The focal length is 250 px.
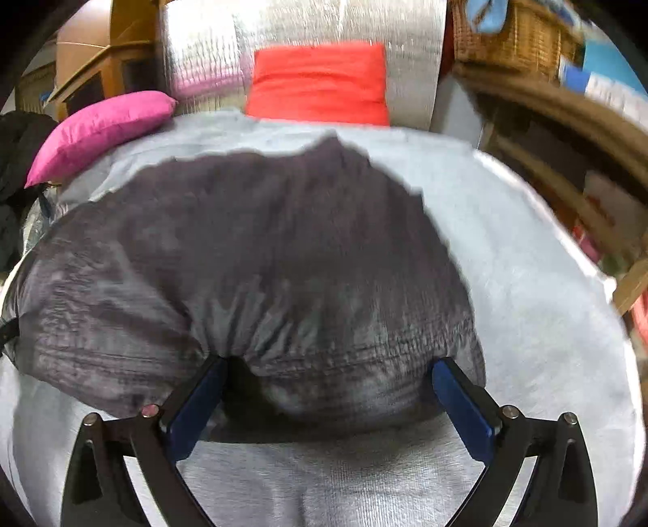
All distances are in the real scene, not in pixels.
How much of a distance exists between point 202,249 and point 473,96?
911mm

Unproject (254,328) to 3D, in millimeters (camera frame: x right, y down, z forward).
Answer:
(-33, 20, 110)

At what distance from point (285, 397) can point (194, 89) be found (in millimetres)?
999

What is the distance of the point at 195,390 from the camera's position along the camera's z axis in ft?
0.25

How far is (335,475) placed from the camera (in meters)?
0.09

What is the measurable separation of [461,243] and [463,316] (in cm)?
11.2

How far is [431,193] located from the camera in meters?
0.27

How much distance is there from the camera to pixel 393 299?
121 mm

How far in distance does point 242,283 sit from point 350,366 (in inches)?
2.59

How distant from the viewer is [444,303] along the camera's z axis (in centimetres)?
12.3

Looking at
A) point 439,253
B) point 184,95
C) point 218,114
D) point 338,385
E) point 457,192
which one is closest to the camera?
point 338,385

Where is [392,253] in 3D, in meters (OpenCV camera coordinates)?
(0.038, -0.017, 0.140)

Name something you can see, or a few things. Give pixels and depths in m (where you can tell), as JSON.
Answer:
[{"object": "red cushion", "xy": [319, 81], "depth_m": 0.499}, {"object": "silver quilted panel", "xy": [283, 28]}, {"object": "garment", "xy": [259, 251], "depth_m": 0.133}, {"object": "wicker basket", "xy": [510, 36]}]

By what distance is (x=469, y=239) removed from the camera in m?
0.21

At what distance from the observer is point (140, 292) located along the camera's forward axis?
0.368 feet

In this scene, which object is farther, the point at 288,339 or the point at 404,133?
the point at 404,133

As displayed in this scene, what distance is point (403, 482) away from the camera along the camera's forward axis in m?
0.09

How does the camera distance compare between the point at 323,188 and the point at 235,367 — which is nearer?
the point at 235,367
